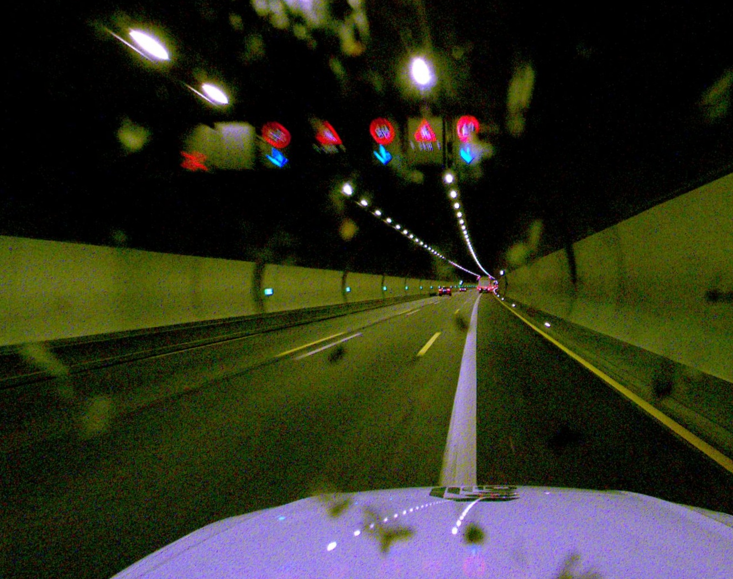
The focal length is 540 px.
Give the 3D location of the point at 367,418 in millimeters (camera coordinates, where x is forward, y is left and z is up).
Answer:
(6474, -65, -1506)

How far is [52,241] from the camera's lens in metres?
18.1

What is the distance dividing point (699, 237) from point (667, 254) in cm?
157

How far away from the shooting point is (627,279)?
1268 centimetres

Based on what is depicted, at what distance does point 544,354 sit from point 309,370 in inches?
195

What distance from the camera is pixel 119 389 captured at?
31.0 feet

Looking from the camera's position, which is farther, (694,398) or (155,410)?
(155,410)

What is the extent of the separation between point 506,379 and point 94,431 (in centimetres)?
556

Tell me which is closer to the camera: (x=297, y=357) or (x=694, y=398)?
(x=694, y=398)

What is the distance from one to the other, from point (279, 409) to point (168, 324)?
1822 cm

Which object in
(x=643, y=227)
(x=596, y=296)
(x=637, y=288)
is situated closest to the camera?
(x=643, y=227)

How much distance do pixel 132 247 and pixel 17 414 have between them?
1462 centimetres

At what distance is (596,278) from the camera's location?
53.1 ft

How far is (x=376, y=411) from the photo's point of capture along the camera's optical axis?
22.1 feet

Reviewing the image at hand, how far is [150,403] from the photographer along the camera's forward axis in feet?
26.2

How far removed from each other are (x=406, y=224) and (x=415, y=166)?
1458 inches

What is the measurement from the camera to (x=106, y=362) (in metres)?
12.0

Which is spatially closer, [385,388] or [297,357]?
[385,388]

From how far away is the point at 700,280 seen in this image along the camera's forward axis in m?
8.31

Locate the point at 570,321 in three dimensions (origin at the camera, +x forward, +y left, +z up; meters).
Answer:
(18.79, -7.60, -1.18)

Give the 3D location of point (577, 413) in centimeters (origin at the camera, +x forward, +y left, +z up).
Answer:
(600, -251, -145)

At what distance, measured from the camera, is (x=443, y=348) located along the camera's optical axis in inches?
521

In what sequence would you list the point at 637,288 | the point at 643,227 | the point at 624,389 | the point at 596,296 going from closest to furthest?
the point at 624,389 < the point at 643,227 < the point at 637,288 < the point at 596,296
